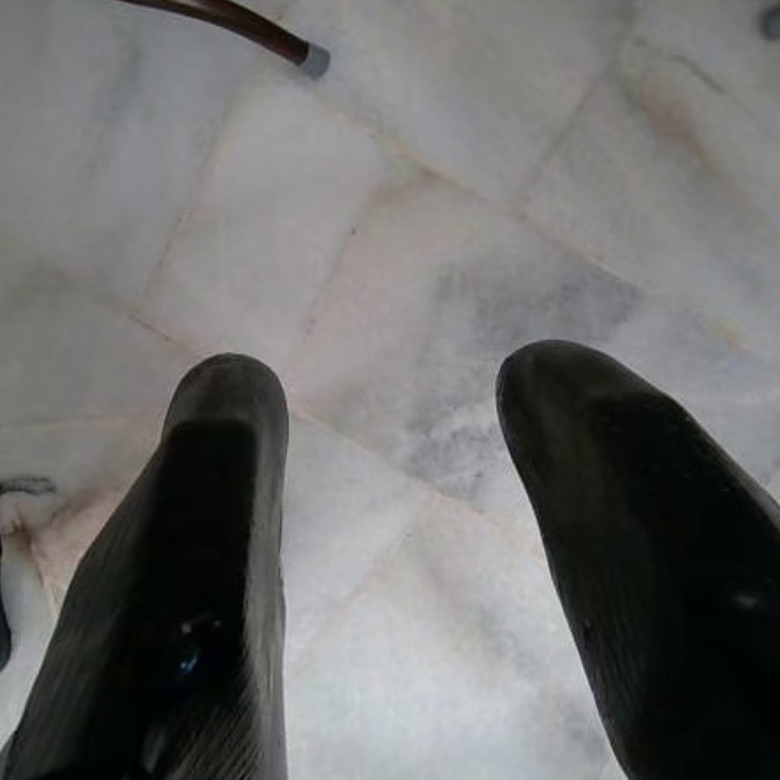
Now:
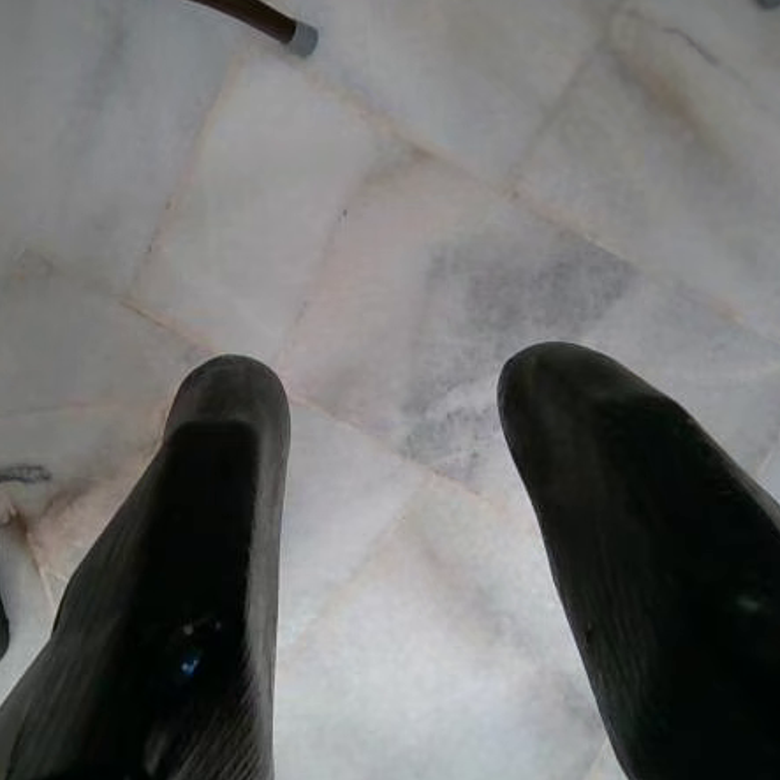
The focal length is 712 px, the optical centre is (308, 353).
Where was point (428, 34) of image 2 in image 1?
[439, 58]
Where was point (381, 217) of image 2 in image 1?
[389, 236]
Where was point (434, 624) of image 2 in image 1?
[436, 643]
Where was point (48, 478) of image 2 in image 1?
[53, 489]
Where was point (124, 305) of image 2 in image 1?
[133, 319]
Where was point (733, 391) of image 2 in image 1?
[736, 415]
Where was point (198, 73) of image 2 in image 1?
[211, 92]
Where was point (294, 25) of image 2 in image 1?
[307, 47]
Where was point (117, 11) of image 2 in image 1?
[133, 30]
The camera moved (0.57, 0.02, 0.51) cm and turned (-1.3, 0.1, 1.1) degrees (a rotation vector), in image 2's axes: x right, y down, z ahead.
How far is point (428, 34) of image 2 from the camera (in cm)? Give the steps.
In image 1: (439, 58)
Lens distortion: small
Without the rotation = (439, 58) rotated by (1.3, -0.1, -1.1) degrees = (433, 37)
Parallax in x = 433 - 428 = 5 px, too small to triangulate
Depth ≈ 66.2 cm
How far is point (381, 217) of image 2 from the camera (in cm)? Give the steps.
In image 1: (389, 236)
Lens distortion: small
Without the rotation = (389, 236) rotated by (1.3, -0.1, -1.1) degrees = (386, 218)
Parallax in x = 386 - 381 = 5 px, too small to triangulate
Depth ≈ 65.2 cm
